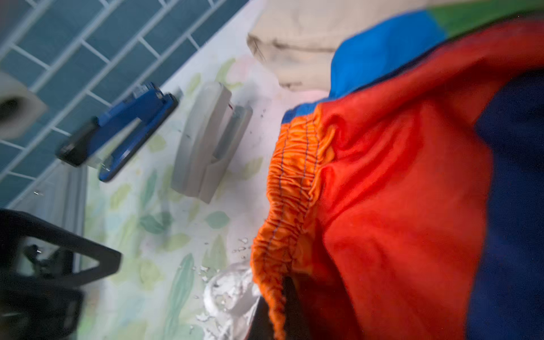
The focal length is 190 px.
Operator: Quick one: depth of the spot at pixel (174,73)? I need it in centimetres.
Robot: 37.2 cm
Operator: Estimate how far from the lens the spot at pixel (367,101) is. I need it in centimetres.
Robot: 11.7 cm
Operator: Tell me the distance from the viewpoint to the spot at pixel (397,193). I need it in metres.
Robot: 0.110 m
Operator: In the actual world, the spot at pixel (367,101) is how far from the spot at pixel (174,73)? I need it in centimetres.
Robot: 38.6 cm
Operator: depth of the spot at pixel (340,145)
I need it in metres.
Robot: 0.124 m
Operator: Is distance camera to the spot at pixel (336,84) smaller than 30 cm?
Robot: Yep
